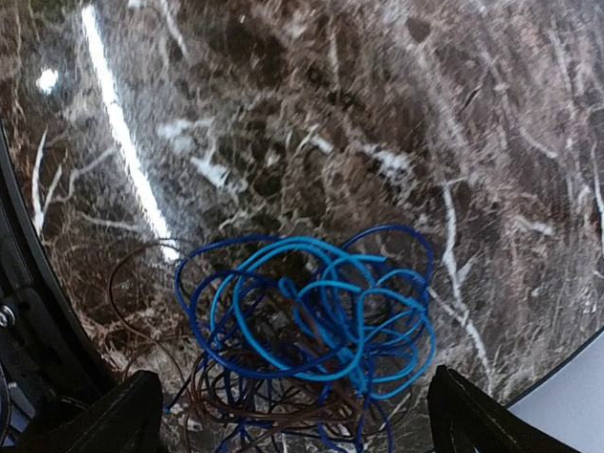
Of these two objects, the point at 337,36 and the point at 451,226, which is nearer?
the point at 337,36

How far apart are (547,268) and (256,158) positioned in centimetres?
21.4

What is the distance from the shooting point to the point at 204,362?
0.17 metres

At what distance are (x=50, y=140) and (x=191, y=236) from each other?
0.10 m

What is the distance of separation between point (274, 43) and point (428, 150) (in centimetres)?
9.7

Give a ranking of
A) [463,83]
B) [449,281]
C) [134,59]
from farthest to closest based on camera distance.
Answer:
[449,281], [463,83], [134,59]

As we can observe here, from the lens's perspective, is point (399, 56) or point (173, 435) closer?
point (399, 56)

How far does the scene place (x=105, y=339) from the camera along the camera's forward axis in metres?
0.16

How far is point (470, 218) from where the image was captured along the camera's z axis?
0.573 feet

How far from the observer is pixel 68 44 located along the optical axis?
127mm

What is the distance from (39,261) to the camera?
0.14 meters

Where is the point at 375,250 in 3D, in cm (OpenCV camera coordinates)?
(3.9, 1.3, 17.0)

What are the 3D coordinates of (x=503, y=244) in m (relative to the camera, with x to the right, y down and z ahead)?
(0.128, 0.011, 0.182)

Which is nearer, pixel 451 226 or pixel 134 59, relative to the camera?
pixel 134 59

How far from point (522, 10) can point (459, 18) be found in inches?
2.48

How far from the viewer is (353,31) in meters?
0.15

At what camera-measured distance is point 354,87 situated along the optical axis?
153 mm

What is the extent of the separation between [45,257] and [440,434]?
0.20 metres

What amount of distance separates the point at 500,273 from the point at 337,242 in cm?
11.5

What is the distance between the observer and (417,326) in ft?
0.58

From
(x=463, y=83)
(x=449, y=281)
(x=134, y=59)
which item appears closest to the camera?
(x=134, y=59)

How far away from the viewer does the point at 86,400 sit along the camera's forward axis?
153mm

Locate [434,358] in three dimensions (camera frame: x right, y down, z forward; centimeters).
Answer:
(8.6, 8.6, 19.0)
